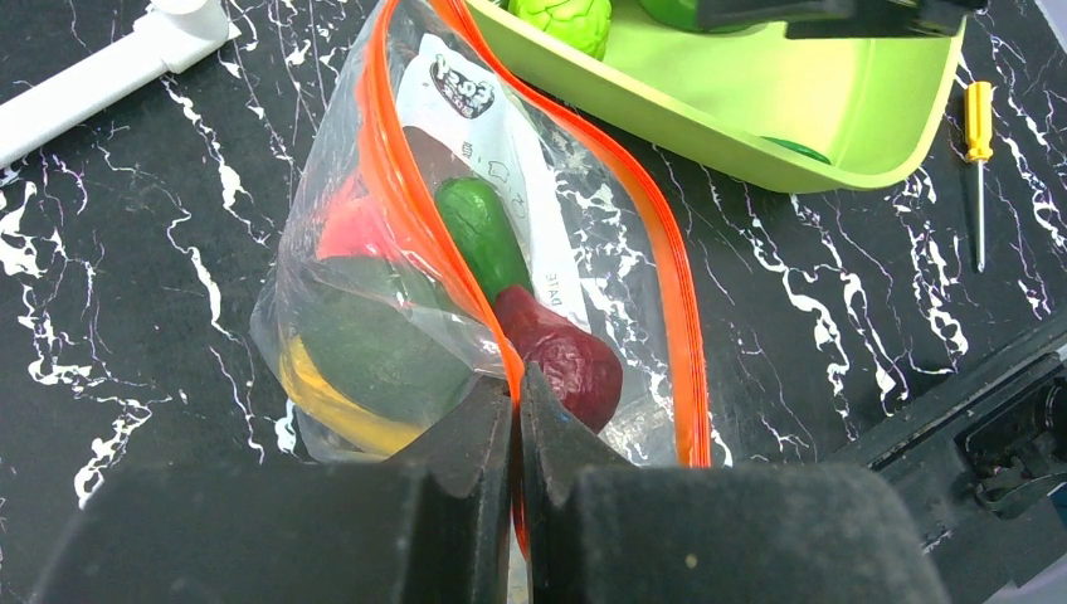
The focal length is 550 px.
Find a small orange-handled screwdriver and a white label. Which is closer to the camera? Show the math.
Small orange-handled screwdriver: pixel (979, 91), depth ≈ 45.7 cm
White label: pixel (498, 141), depth ≈ 18.7 cm
Depths: 18.7 < 45.7
Closer to the camera: white label
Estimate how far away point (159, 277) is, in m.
0.327
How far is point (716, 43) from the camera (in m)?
0.427
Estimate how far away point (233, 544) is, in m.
0.031
